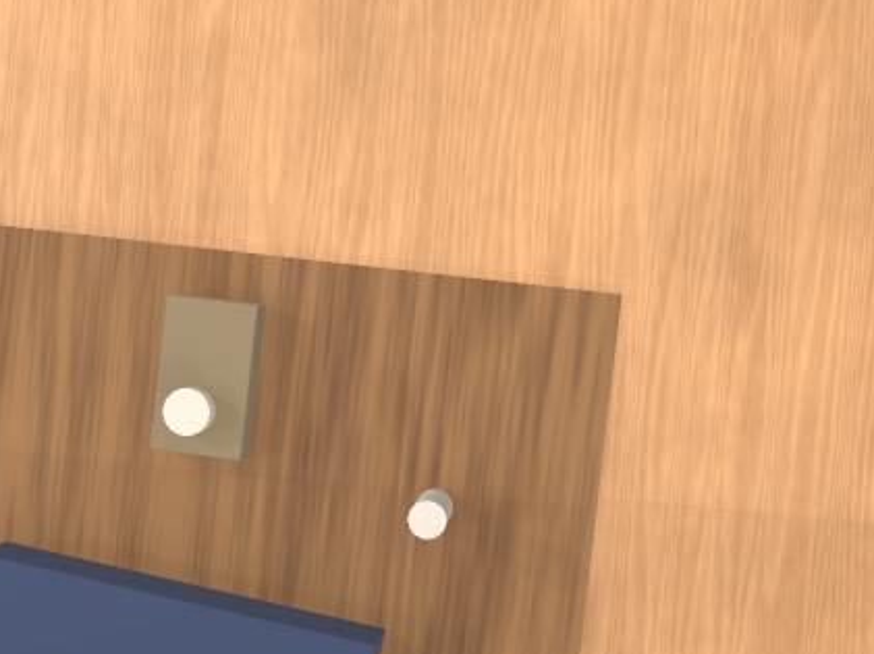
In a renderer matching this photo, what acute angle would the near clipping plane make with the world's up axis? 83 deg
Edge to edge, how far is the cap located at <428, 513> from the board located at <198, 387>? 6.9 cm
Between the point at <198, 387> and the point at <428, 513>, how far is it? 10.2 cm
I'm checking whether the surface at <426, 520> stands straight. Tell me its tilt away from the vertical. 90 deg
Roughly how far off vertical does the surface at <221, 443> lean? 90 deg
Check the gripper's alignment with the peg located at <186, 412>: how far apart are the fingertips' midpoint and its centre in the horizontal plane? 13.0 cm
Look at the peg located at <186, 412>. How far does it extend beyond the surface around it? 0.6 cm
